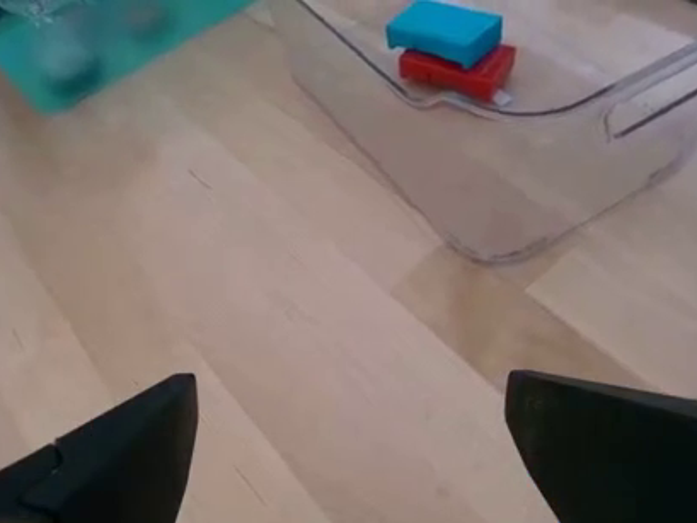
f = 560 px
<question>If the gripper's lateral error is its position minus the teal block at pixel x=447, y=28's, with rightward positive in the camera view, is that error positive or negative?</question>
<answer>Negative</answer>
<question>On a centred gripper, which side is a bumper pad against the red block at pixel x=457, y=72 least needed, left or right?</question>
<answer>Left</answer>
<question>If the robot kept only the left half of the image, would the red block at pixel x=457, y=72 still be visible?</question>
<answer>No</answer>
